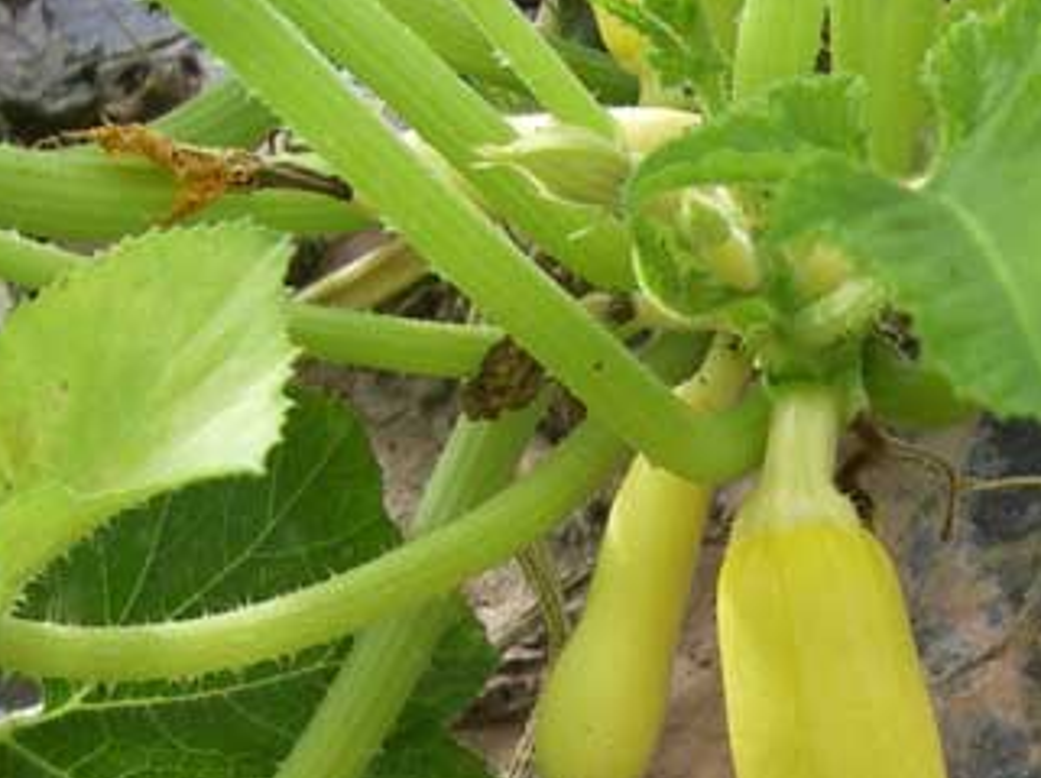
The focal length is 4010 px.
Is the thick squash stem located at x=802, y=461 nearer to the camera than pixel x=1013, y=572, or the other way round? thick squash stem located at x=802, y=461
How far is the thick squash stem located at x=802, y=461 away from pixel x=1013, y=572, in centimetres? 18.2
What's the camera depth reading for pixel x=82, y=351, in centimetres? 63.9
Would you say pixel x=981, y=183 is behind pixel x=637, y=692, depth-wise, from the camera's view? no
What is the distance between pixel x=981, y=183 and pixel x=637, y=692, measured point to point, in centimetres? 23.5
